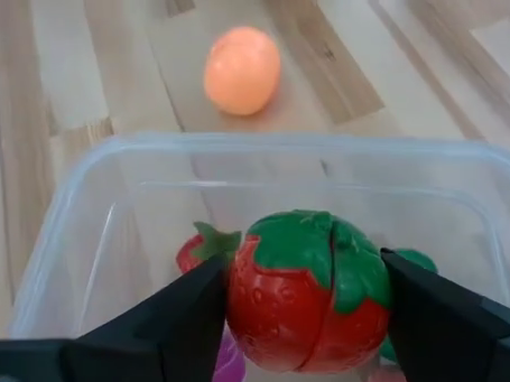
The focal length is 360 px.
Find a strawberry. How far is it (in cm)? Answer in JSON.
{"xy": [304, 288], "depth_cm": 8.1}
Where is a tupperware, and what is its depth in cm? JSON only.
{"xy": [72, 242], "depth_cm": 13.0}
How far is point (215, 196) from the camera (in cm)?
22.2
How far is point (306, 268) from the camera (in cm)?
8.3
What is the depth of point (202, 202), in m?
0.22
